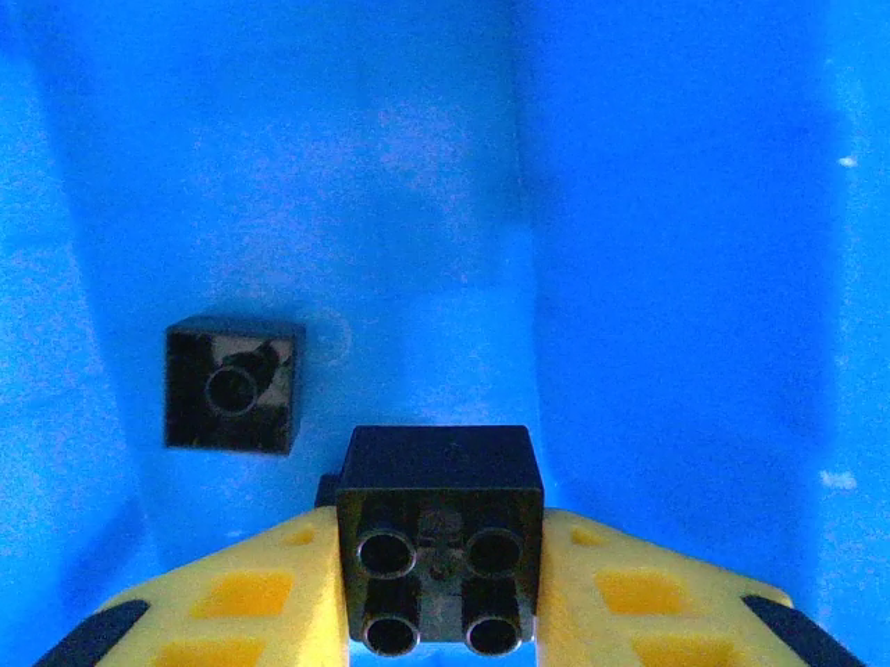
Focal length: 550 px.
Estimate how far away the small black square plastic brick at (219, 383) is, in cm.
13.3
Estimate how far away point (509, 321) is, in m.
0.16
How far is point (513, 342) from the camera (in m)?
0.17
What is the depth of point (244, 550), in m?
0.07
